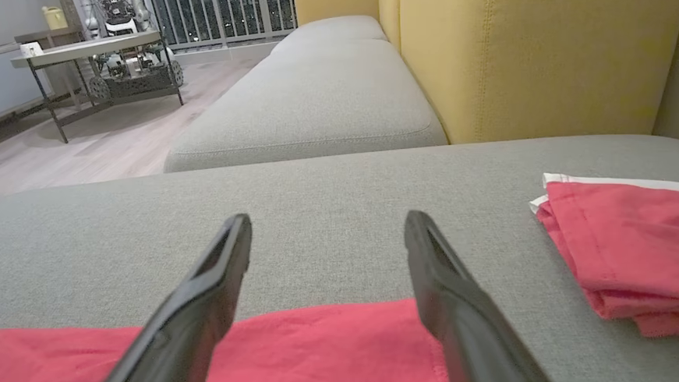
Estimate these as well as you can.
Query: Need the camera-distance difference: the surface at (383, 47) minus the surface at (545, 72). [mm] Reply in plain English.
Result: I'd say 743 mm.
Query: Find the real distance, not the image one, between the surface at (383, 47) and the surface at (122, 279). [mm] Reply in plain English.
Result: Around 1194 mm.
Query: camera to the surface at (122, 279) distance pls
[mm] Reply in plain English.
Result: Around 333 mm.
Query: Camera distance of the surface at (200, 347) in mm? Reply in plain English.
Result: Roughly 73 mm from the viewpoint.
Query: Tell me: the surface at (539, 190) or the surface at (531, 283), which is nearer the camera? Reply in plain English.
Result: The nearer one is the surface at (531, 283).
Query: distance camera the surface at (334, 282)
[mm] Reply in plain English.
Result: 303 mm from the camera.
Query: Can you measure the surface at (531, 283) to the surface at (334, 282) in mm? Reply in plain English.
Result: roughly 141 mm
